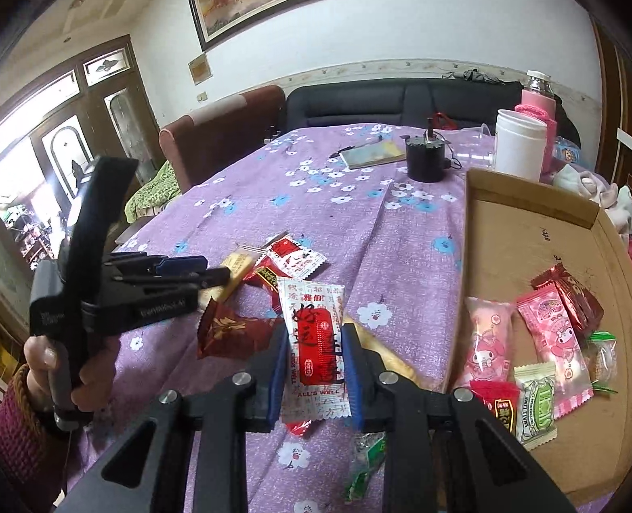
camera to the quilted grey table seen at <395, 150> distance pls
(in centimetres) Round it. This photo doesn't show any quilted grey table.
